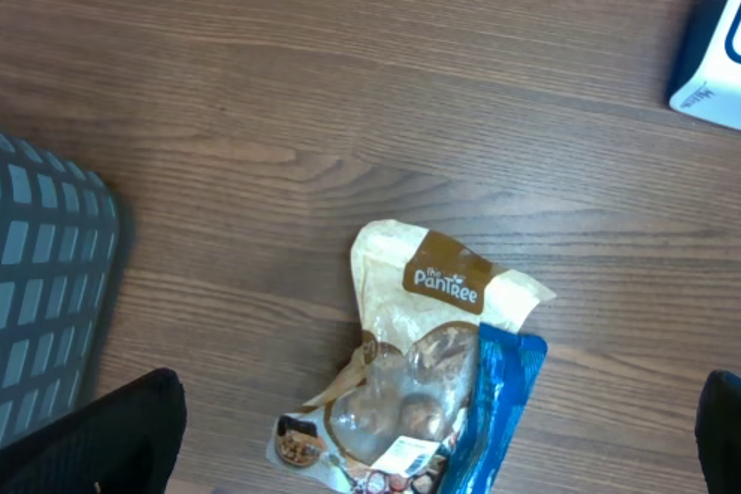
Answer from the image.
Straight-line range from the fingertips to the blue packet: 11.7 inches.
